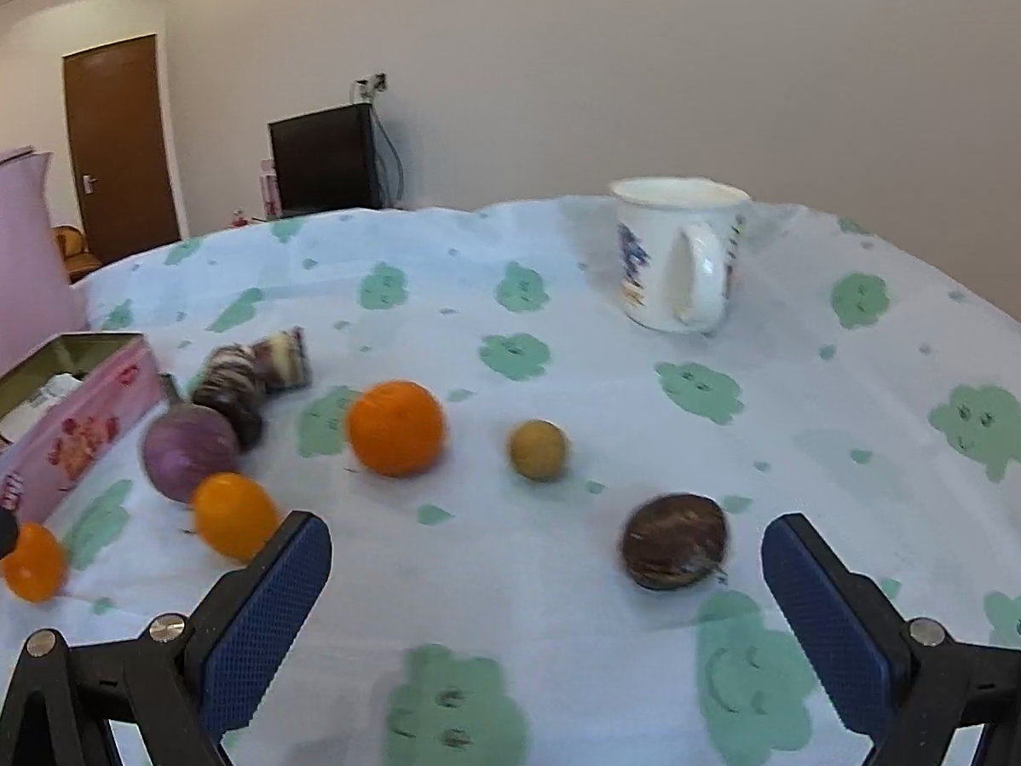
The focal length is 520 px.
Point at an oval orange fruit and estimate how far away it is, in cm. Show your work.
Position in the image: (394, 427)
Endpoints: (385, 383), (408, 475)
Apparent size = sqrt((408 - 385)^2 + (475 - 383)^2) = 95 px
Real size: about 4.3 cm
Depth = focal length * real size / apparent size = 520 * 4.3 / 95 = 23.5 cm
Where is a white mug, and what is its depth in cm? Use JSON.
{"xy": [677, 227], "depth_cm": 31.7}
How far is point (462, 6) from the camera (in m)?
1.366
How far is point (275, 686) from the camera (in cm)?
13.4
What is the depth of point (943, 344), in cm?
24.6
